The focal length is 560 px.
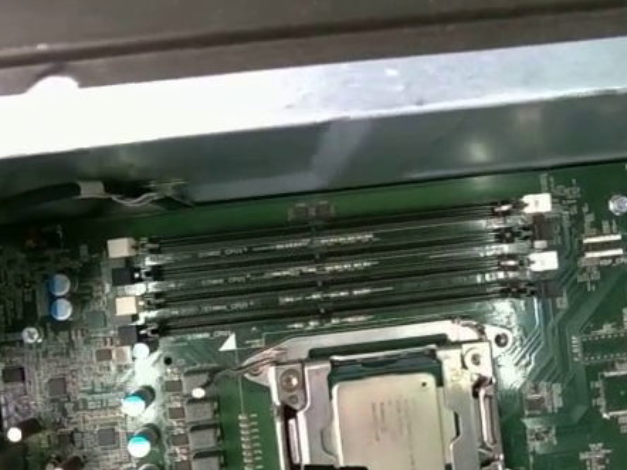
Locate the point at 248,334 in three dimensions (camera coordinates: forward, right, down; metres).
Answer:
(0.210, -0.024, 0.038)

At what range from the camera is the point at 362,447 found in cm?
20.3

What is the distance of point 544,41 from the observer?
66 millimetres

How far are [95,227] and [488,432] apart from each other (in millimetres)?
166

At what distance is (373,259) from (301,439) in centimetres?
7.2

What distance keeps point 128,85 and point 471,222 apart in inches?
6.76

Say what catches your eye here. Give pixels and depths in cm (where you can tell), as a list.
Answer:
- thin wire locking lever (258,359)
- cpu cover (485,418): 20.8 cm

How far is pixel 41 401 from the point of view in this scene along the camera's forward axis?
0.672 ft

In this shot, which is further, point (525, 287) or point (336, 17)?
point (525, 287)

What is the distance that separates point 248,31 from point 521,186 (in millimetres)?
177

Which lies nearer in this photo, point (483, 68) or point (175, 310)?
point (483, 68)

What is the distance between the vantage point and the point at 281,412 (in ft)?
0.67

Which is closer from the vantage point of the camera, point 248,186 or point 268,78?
point 268,78

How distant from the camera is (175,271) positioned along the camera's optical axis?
20.7 centimetres

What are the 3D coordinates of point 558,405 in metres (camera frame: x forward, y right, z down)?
(0.216, 0.094, 0.066)

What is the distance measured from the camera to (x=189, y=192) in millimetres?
192

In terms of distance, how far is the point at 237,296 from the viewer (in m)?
0.21

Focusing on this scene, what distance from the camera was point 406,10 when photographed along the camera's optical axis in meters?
0.06
